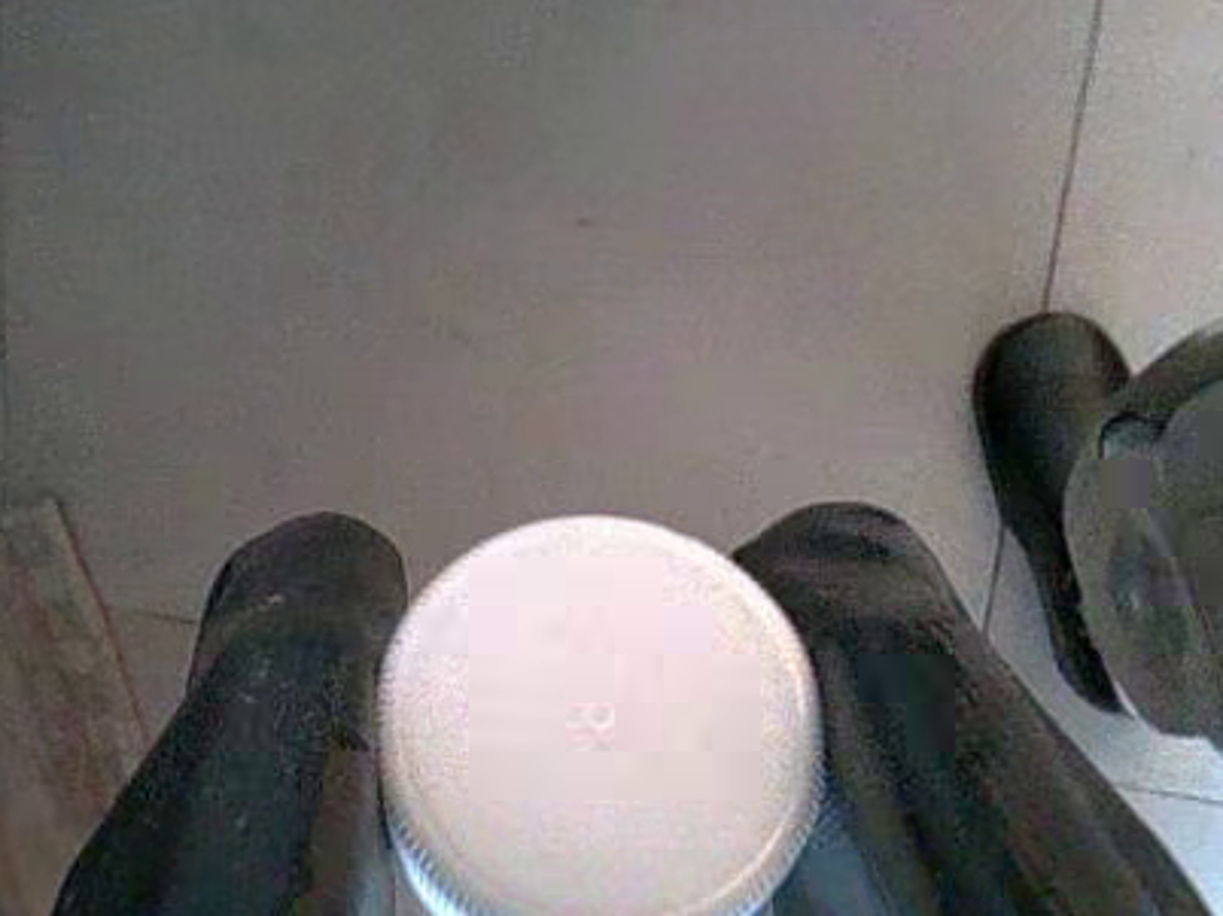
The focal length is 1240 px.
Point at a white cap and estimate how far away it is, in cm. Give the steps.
Pixel: (600, 704)
Edges: (381, 753), (819, 753)
Apparent size = 819 - 381 = 438 px
Actual size ≈ 2.6 cm
Depth = focal length · actual size / apparent size = 1240 · 2.6 / 438 = 7.4 cm
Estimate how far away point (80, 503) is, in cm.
83.0
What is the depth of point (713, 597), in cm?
7.9
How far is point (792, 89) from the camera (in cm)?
64.5
